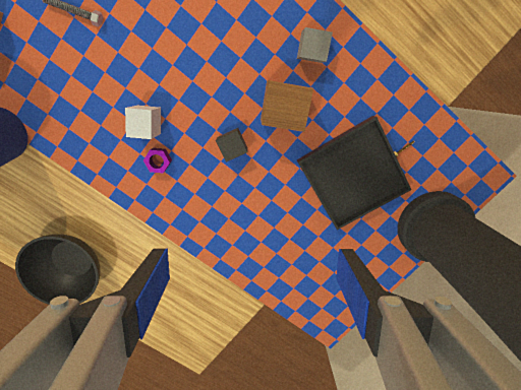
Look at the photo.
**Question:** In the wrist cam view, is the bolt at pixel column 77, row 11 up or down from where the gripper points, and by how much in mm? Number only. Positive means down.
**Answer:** -144

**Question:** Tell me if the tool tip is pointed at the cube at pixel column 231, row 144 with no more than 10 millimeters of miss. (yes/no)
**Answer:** No.

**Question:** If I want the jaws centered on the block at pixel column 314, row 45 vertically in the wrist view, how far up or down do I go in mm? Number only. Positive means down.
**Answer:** -112

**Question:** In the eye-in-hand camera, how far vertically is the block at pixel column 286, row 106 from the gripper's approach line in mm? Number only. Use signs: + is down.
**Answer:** -54

